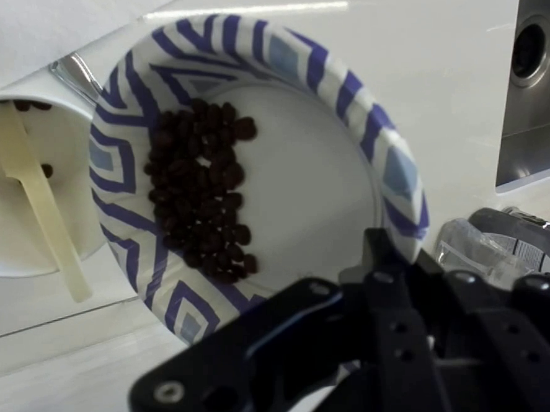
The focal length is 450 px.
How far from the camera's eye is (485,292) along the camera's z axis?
0.121 m

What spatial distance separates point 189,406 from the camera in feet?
0.270

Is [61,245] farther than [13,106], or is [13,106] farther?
[13,106]

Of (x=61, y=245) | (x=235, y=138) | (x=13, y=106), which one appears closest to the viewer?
(x=235, y=138)

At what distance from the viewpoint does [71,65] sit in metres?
0.304

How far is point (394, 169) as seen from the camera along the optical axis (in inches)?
5.23

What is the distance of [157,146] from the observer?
19.8 cm

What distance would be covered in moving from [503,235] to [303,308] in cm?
45.8

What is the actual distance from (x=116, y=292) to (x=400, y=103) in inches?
12.09

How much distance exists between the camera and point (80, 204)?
0.888 ft

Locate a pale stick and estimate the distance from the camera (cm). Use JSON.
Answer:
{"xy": [48, 206], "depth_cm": 24.8}

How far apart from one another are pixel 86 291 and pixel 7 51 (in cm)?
16.3

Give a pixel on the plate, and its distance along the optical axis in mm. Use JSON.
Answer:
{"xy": [307, 193], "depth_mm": 189}

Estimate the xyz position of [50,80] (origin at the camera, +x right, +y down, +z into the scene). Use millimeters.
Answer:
(-142, -80, 301)

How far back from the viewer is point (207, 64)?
0.538 ft

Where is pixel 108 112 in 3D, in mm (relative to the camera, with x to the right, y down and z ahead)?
(-64, -36, 182)

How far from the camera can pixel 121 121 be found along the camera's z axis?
0.610 ft

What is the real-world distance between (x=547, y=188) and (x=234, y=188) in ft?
1.832

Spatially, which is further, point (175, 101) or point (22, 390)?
point (22, 390)
